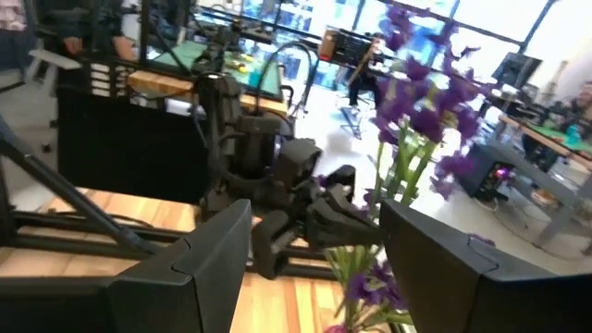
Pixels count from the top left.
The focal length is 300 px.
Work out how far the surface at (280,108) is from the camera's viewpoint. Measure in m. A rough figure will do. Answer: 1.53m from the camera.
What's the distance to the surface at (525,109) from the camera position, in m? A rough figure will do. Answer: 3.20m or so.
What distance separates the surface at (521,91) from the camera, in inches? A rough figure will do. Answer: I'd estimate 131in.
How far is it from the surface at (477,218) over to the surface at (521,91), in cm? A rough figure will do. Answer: They're about 166cm apart.
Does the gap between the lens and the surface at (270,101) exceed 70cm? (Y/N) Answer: Y
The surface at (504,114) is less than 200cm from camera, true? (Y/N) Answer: N
